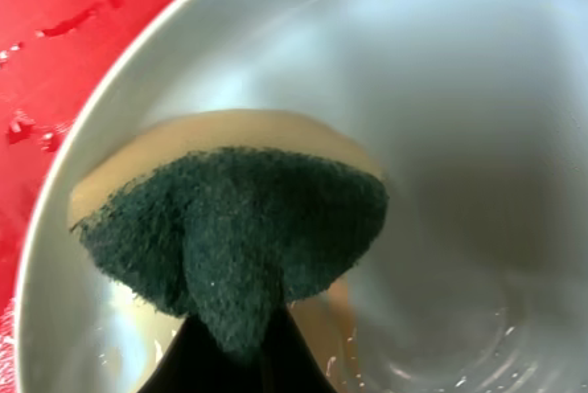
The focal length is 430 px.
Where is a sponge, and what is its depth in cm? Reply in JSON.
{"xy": [237, 218], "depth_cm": 7.5}
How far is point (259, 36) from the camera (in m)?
0.087
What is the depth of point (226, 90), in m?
0.089
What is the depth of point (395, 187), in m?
0.096
